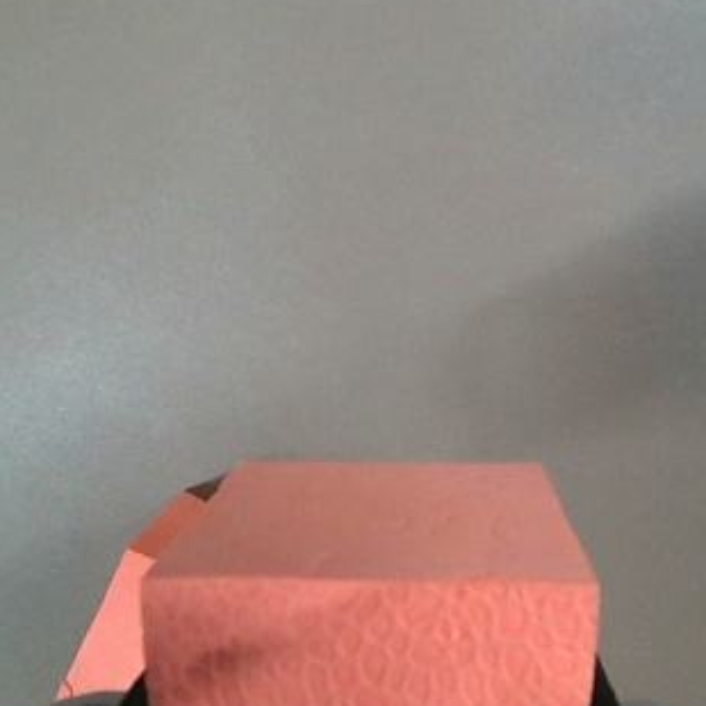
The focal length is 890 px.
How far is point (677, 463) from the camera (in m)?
0.328
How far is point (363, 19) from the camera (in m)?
0.306
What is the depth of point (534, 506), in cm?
14.7
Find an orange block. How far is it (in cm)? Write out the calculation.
Pixel: (370, 631)
Endpoints: (149, 671), (590, 671)
Apparent span = 590 - 149 = 441 px
Real span ≈ 5.8 cm
Depth = focal length · real span / apparent span = 890 · 5.8 / 441 = 11.7 cm
